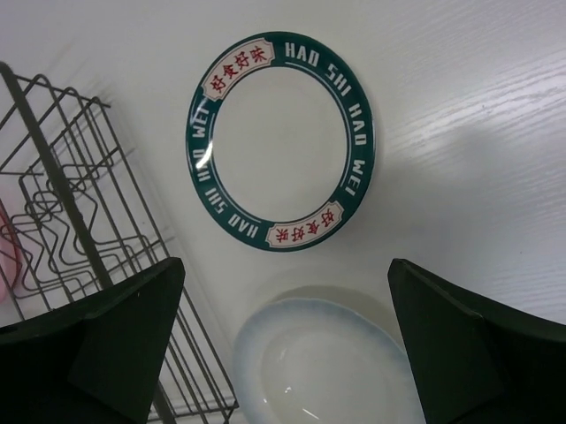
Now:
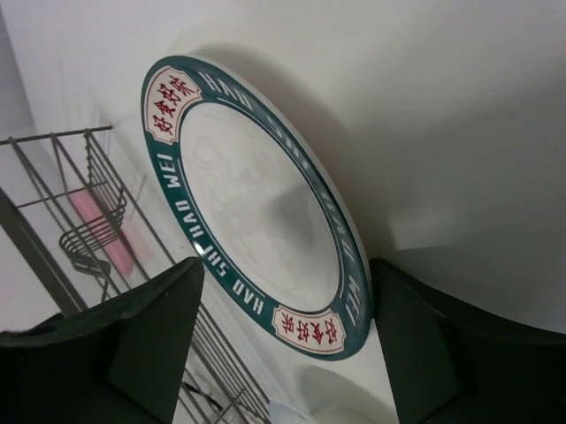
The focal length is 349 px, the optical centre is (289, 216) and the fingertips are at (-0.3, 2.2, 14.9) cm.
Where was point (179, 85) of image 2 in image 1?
[256, 53]
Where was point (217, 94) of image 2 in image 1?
[288, 59]
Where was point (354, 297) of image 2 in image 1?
[356, 174]
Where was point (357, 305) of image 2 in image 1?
[359, 176]
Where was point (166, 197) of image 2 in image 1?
[187, 144]
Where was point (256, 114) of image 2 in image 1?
[317, 68]
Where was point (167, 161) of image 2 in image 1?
[203, 114]
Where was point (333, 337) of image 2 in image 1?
[330, 220]
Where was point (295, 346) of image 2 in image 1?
[288, 247]
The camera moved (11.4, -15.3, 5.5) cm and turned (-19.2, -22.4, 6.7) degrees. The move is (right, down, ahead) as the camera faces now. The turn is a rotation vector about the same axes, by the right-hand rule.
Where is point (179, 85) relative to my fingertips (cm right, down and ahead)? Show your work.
Same point in image 1: (256, 53)
Lens distortion: small
With the camera's turn undone = (256, 53) rotated by (19.2, 22.4, -6.7) degrees = (373, -136)
Disparity in y = -136 - 85 = -221 px
Pixels from centre = -136 - 216 = -352 px
Depth = (focal length * move down - pixels from centre * move ahead) / disparity = (349 * (-15.3) - (-352) * 5.5) / (-221) = (-5339.7 - (-1936)) / (-221) = -3403.7 / (-221) = 15.4 cm
Right of the camera = (x - centre x) * depth / focal length = (179 - 289) * 15.4 / 349 = -4.9 cm
Down from the camera = (y - centre y) * depth / focal length = (85 - 216) * 15.4 / 349 = -5.8 cm
Offset = (right, down, depth) - fingertips = (-4.9, -5.8, 15.4) - (-0.3, 2.2, 14.9) = (-4.6, -8.0, 0.5) cm
Between the fingers? no
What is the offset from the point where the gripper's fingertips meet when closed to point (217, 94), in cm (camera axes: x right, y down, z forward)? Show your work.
Same point in image 1: (288, 59)
Lens distortion: small
With the camera's turn undone = (288, 59) rotated by (19.2, 22.4, -6.7) degrees = (418, -145)
Disparity in y = -145 - 94 = -239 px
Pixels from centre = -145 - 216 = -361 px
Depth = (focal length * move down - pixels from centre * move ahead) / disparity = (349 * (-15.3) - (-361) * 5.5) / (-239) = (-5339.7 - (-1985.5)) / (-239) = -3354.2 / (-239) = 14.0 cm
Right of the camera = (x - centre x) * depth / focal length = (217 - 289) * 14.0 / 349 = -2.9 cm
Down from the camera = (y - centre y) * depth / focal length = (94 - 216) * 14.0 / 349 = -4.9 cm
Offset = (right, down, depth) - fingertips = (-2.9, -4.9, 14.0) - (-0.3, 2.2, 14.9) = (-2.6, -7.1, -0.9) cm
Between the fingers? no
